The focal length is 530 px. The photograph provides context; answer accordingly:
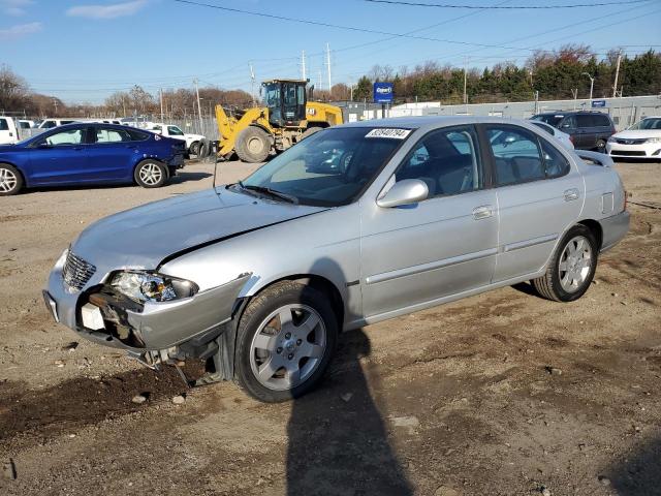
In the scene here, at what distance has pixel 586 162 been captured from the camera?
17.1 ft

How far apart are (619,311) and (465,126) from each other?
2.25 metres

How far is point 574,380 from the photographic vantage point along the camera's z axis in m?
3.55

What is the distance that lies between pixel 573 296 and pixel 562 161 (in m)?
1.25

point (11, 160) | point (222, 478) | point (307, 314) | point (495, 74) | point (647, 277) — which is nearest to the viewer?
point (222, 478)

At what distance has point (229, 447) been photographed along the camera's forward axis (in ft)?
9.44

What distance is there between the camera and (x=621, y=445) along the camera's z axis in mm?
2842

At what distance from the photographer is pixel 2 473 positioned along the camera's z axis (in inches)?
105

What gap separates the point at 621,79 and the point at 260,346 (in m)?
71.3

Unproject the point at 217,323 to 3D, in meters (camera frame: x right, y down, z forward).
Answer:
(-0.63, 0.42, 2.95)

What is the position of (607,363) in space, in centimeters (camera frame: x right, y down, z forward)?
(198, 82, 380)

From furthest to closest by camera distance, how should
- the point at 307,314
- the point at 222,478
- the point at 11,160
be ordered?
the point at 11,160, the point at 307,314, the point at 222,478

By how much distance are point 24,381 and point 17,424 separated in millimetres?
549

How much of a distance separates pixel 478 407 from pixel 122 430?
6.90 feet

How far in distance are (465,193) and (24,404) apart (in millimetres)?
3278

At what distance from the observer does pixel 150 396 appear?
341 centimetres

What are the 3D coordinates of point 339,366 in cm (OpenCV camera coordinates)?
(6, 84, 378)

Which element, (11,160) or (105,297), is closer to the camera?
(105,297)

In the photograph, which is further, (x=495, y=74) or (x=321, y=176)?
(x=495, y=74)

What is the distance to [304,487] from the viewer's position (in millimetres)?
2551

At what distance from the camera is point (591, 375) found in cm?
362

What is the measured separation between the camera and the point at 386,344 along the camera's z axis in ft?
13.5

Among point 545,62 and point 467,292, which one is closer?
point 467,292
